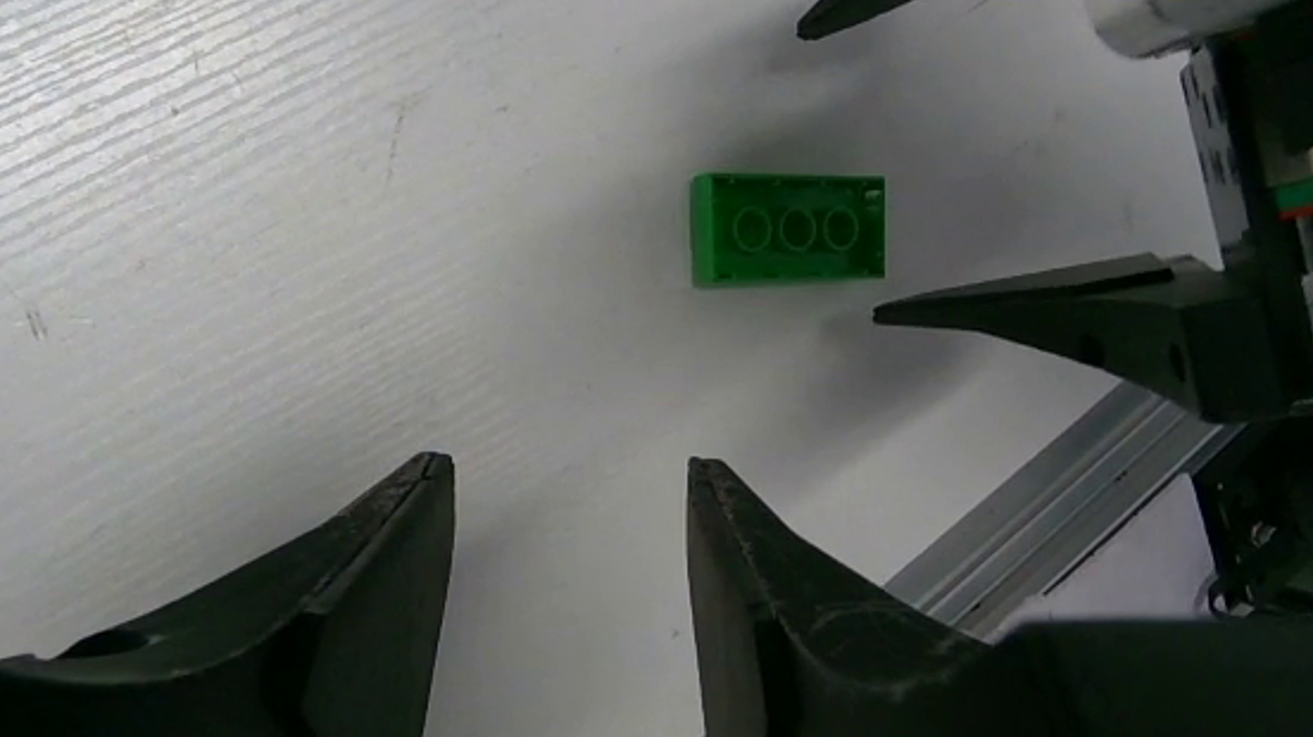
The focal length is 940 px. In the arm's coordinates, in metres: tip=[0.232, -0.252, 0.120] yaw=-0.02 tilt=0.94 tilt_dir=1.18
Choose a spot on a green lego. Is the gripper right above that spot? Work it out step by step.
Green lego: at (764, 227)
Spot straight below the gripper: (402, 423)
Error right in the image ≈ 0.104 m
Error up in the image ≈ 0.055 m
Image right, in the arm's axes = (cos(yaw), sin(yaw)) = (cos(-0.02), sin(-0.02)) = (1.000, -0.020)
Image up, in the arm's axes = (-sin(yaw), cos(yaw)) = (0.020, 1.000)
Move = error right * image right + error up * image up = 0.104 * (1.000, -0.020) + 0.055 * (0.020, 1.000) = (0.105, 0.053) m
Target = tip + move = (0.232, -0.252) + (0.105, 0.053) = (0.337, -0.199) m
Distance to move = sqrt(0.105^2 + 0.053^2) = 0.118 m
Lined up (within 0.02 m)? 0.118 >= 0.02, so no
